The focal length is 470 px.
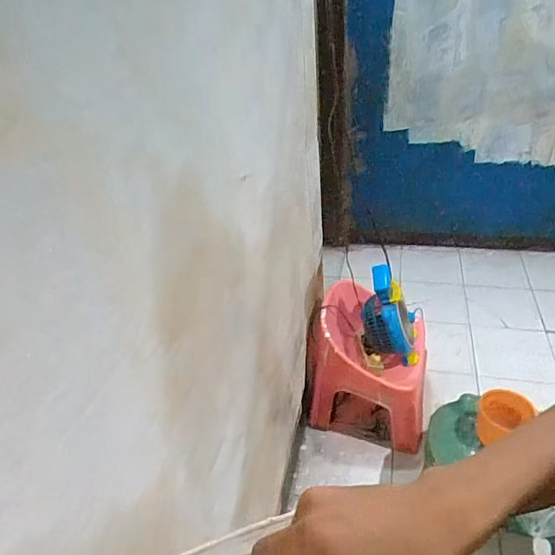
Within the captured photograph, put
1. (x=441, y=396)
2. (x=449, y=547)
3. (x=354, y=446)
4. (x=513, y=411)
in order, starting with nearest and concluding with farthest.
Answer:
1. (x=449, y=547)
2. (x=513, y=411)
3. (x=354, y=446)
4. (x=441, y=396)

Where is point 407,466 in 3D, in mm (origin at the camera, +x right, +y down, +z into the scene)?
(412, 597, 1487)

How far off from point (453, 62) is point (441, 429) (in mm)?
1471

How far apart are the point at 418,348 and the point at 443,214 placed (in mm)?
1065

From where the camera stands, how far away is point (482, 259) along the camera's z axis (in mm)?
2235

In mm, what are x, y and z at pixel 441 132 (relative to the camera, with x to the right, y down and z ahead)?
(791, -699, 2266)

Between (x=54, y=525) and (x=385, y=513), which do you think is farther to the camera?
(x=54, y=525)

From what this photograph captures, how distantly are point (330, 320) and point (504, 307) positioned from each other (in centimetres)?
93.9

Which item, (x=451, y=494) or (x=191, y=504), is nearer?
(x=451, y=494)

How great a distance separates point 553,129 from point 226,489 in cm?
206.3

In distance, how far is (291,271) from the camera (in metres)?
1.351

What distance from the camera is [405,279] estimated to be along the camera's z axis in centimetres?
208.5

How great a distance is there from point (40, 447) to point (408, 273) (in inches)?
75.03

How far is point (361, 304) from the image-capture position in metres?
1.595

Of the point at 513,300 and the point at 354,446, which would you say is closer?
the point at 354,446

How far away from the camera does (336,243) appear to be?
7.382ft

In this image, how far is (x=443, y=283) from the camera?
2.099 metres

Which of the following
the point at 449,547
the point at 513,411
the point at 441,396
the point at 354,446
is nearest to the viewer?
the point at 449,547

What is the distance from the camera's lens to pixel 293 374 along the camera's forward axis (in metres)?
1.363

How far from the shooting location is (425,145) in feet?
7.395

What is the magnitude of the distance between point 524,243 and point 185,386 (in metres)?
2.120

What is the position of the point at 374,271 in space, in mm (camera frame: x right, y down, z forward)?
(297, -19, 1438)

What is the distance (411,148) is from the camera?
2.248m
